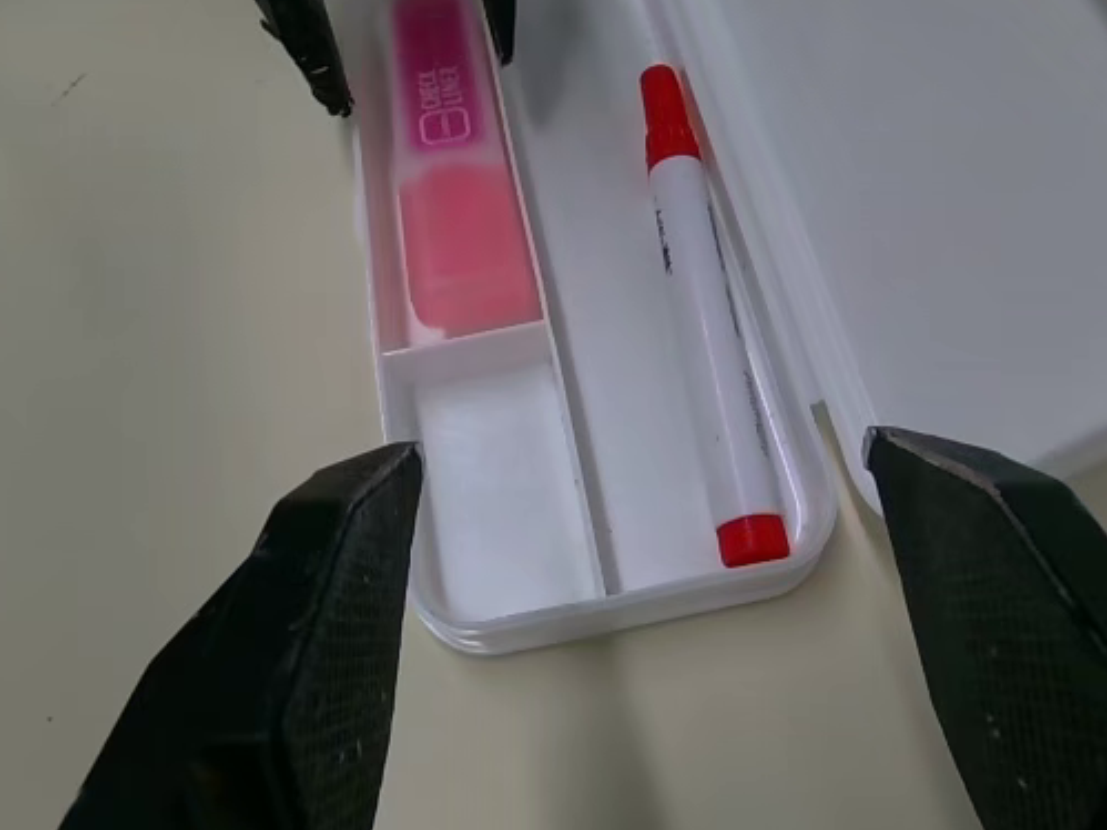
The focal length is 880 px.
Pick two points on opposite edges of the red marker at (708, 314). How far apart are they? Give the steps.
True size ≈ 1.3 cm
Edge pixels: (677, 321), (733, 309)
Apparent size = sqrt((733 - 677)^2 + (321 - 309)^2) = 57 px
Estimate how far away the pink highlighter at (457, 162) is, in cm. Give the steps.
True size ≈ 3.0 cm
Edge pixels: (394, 169), (507, 158)
Apparent size = sqrt((507 - 394)^2 + (169 - 158)^2) = 114 px
Distance from the camera = focal length * true size / apparent size = 880 * 3.0 / 114 = 23.2 cm
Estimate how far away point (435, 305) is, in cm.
21.0
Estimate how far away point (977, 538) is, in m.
0.078
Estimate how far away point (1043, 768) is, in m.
0.067
